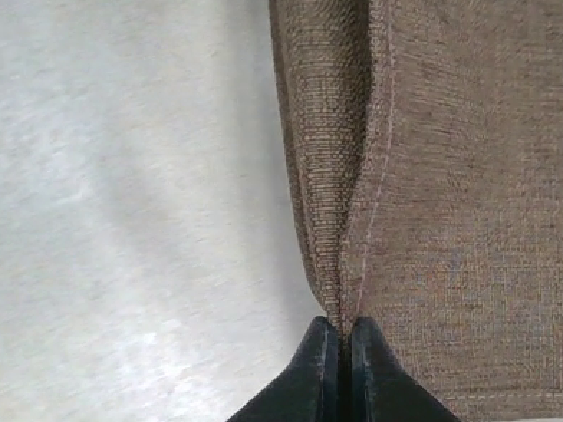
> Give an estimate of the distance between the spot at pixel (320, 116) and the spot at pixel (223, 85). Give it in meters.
The distance of the spot at pixel (320, 116) from the spot at pixel (223, 85) is about 0.042 meters.
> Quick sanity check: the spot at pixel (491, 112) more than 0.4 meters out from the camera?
No.
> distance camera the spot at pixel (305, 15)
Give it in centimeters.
The distance from the camera to the spot at pixel (305, 15) is 16.0 centimeters.
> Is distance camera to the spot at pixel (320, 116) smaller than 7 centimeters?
No.
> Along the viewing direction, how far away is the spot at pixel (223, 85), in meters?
The camera sees the spot at pixel (223, 85) at a depth of 0.189 meters.
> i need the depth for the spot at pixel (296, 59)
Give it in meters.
The spot at pixel (296, 59) lies at roughly 0.160 meters from the camera.
